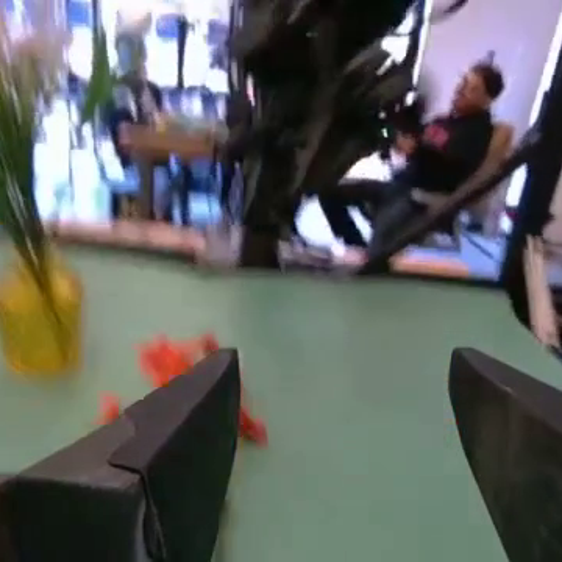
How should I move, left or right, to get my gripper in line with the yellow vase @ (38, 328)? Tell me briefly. Left, no doubt.
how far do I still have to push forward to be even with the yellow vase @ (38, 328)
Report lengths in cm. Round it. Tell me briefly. 28cm.
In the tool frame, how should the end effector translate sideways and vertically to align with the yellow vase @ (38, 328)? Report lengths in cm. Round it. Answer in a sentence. You'd move 22cm left and 12cm down.
